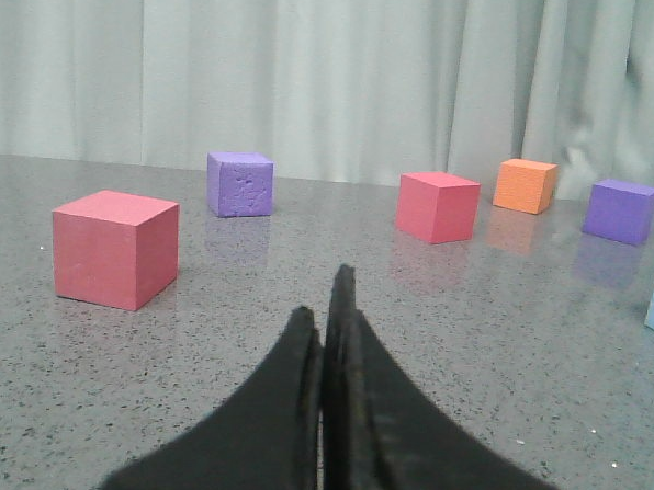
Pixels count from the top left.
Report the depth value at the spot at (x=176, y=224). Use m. I'd estimate 0.396 m.
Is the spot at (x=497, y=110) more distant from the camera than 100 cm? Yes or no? no
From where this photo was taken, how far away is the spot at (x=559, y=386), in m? It's roughly 0.321 m from the lens.
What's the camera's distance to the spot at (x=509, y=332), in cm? Close to 38.1 cm.
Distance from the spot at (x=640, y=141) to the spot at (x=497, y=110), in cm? Roughly 23.1 cm.
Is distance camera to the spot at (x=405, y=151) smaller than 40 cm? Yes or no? no
